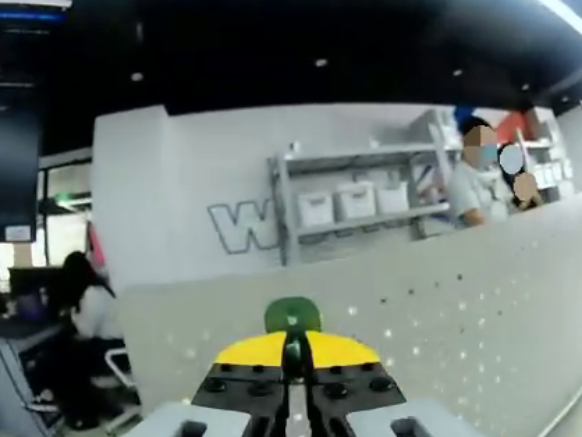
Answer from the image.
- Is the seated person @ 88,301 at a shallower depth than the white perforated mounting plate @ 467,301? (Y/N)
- N.
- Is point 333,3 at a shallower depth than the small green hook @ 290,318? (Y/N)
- N.
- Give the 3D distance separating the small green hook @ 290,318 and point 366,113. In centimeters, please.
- approx 312.4 centimeters
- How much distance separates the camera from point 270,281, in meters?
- Somewhere near 0.197 meters.
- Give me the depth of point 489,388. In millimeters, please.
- Looks like 218 millimeters.
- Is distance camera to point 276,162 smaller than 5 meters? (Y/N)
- Y.
